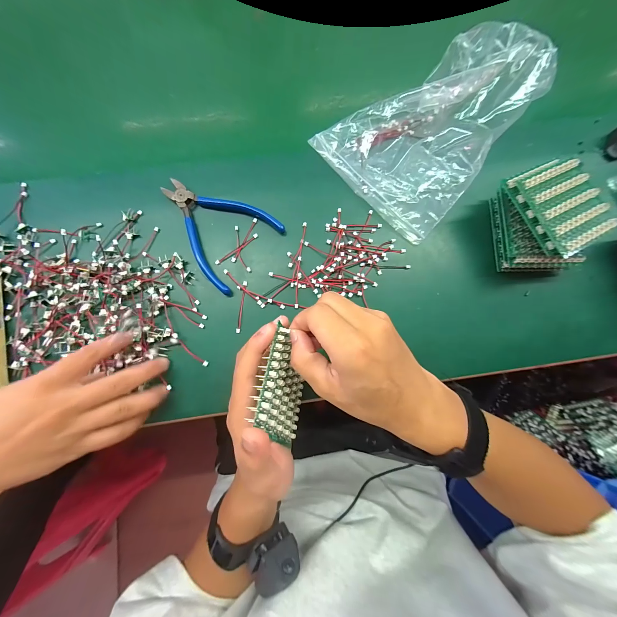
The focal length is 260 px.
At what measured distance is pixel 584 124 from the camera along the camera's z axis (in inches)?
13.38

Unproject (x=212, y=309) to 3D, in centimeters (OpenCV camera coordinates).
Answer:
(-10.9, 0.2, 29.9)

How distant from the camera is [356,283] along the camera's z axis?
0.303m

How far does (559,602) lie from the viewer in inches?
7.33

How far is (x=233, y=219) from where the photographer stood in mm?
339

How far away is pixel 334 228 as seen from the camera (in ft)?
1.016

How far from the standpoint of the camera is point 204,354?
0.958 ft

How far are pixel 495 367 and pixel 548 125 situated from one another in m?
0.331

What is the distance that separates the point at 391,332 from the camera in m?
0.176

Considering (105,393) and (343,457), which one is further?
(343,457)

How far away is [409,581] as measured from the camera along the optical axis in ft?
0.920

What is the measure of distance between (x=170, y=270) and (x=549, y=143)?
0.500 meters

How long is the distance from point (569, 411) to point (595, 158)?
57.2 cm

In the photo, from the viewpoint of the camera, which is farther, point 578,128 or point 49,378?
point 578,128

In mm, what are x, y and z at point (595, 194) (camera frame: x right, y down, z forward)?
(293, -116, 269)

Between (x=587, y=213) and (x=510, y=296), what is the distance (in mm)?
102

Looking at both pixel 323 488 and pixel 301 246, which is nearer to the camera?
pixel 301 246

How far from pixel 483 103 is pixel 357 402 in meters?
0.333

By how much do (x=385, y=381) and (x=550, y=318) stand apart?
0.268 meters

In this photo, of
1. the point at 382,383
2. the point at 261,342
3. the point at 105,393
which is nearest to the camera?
the point at 382,383

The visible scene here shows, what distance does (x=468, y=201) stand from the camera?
0.340 metres

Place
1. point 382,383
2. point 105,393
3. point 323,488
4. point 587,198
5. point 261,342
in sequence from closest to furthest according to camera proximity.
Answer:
point 382,383 < point 261,342 < point 105,393 < point 587,198 < point 323,488

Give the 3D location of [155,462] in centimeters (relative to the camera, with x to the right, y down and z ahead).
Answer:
(-51.2, 51.6, 88.3)
